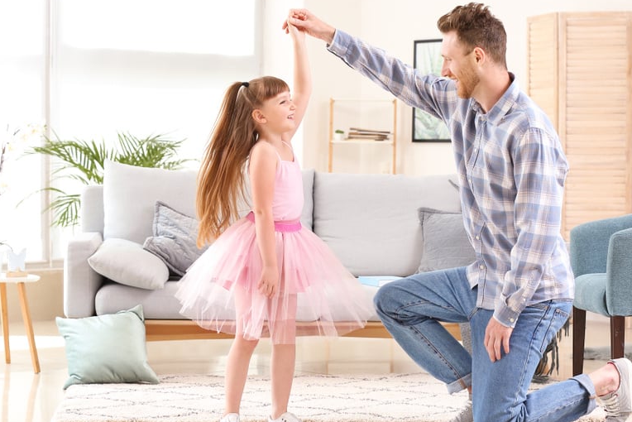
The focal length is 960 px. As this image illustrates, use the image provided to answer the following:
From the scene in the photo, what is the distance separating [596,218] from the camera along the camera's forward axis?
616cm

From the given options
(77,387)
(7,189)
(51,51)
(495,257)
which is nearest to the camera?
(495,257)

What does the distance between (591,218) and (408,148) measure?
5.73 ft

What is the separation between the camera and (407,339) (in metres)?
3.04

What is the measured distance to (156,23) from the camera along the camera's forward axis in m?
6.93

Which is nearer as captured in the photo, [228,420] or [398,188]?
[228,420]

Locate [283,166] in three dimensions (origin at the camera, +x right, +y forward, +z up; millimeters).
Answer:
(-102, 2968, 137)

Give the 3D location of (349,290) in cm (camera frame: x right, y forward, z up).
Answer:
(11, 312, -26)

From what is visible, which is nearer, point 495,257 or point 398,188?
point 495,257

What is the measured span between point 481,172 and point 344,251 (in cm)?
179

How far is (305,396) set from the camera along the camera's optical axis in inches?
140

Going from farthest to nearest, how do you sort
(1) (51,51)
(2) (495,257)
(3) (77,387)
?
(1) (51,51) > (3) (77,387) > (2) (495,257)

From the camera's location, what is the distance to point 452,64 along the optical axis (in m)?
2.80

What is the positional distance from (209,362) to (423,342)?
1.74 meters

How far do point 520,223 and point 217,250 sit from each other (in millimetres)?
953

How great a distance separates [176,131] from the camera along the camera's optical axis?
696cm

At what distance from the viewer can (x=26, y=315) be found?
417cm

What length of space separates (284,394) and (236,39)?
474cm

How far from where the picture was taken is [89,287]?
383 cm

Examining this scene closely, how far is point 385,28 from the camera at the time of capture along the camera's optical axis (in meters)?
7.46

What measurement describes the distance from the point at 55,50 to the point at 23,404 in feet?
11.9

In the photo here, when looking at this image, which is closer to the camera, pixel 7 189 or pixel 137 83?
pixel 7 189

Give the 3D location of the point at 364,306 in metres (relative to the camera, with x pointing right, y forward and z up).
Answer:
(0.16, 3.20, -0.32)
